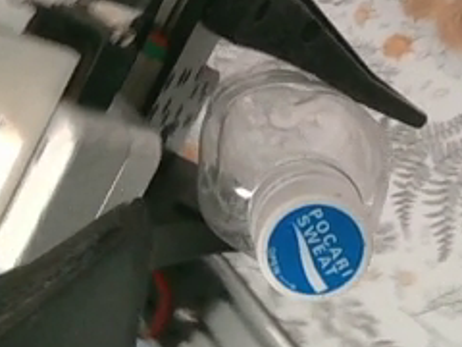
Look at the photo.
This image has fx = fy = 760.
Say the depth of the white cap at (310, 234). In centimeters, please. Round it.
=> 19 centimeters
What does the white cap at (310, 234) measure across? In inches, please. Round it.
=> 1 inch
